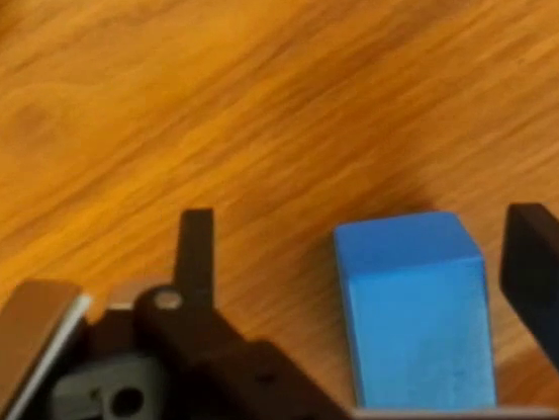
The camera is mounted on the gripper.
What is the depth value of the blue block at (420, 331)? Tell me briefly.
=> Somewhere near 16.2 centimeters.
Is the gap between the camera and point (285, 48) smaller than 36 centimeters? Write 1 for yes and 0 for no.
=> 1
Tell which is farther away: point (191, 263) or point (203, 63). Tell me briefly.
=> Point (203, 63), by depth.
what is distance between the blue block at (420, 331) and point (550, 379)
Answer in a sentence.
=> The distance is about 7.5 centimeters.
